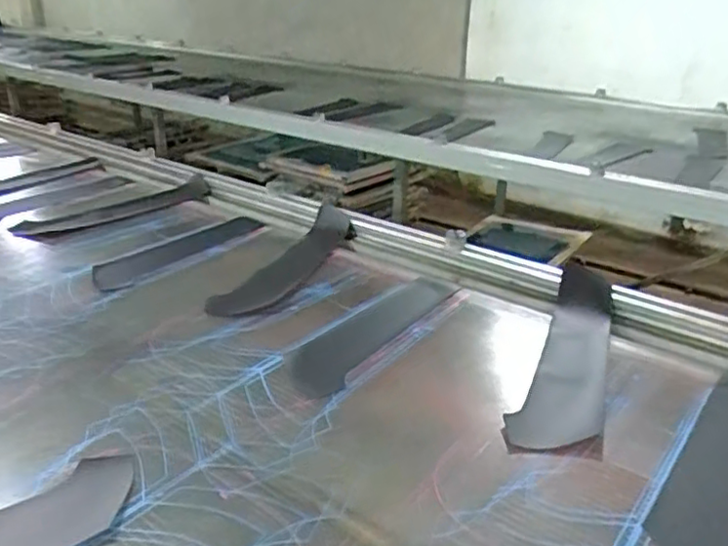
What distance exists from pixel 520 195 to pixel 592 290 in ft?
5.476

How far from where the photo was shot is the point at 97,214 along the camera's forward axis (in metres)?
1.372

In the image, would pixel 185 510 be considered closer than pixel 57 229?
Yes

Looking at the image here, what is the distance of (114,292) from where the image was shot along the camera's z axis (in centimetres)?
111.7

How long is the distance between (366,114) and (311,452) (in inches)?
57.55

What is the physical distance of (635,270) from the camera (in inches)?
93.56

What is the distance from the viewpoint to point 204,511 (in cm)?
68.1

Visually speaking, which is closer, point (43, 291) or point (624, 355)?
point (624, 355)

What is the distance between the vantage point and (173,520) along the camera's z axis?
0.668m

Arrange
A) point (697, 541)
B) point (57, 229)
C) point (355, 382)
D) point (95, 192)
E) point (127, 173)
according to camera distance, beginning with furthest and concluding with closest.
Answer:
1. point (127, 173)
2. point (95, 192)
3. point (57, 229)
4. point (355, 382)
5. point (697, 541)

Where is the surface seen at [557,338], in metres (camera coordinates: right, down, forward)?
(0.287, 0.097, 0.964)

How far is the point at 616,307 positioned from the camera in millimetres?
1025

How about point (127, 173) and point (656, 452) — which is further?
point (127, 173)

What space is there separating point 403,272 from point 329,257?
13.8 centimetres

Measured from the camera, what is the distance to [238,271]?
47.42 inches

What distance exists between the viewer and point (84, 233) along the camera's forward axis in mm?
1364

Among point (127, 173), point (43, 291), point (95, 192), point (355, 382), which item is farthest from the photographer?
point (127, 173)

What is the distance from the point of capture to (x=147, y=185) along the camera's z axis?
1.738 metres

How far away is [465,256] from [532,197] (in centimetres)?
158.0

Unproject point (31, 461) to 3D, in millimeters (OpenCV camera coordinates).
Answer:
(-377, 214, 739)

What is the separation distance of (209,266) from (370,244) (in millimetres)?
303

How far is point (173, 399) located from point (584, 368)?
55.1 centimetres

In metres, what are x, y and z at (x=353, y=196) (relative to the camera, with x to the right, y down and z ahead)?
(-0.036, -0.271, 2.300)
